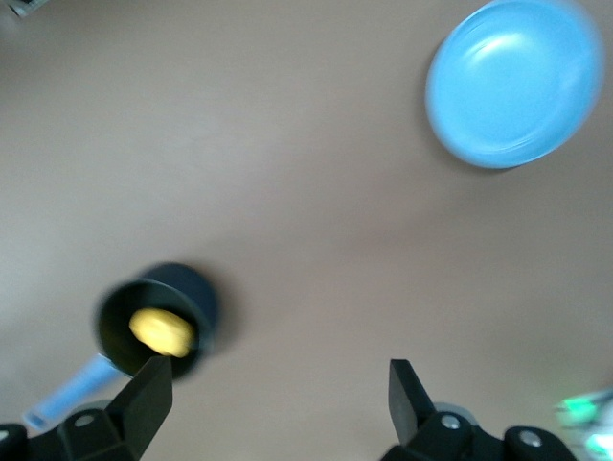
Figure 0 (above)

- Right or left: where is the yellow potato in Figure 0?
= left
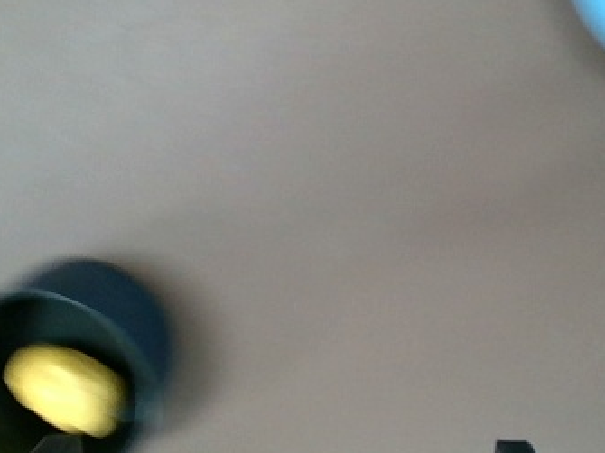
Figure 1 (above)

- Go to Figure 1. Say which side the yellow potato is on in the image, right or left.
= left
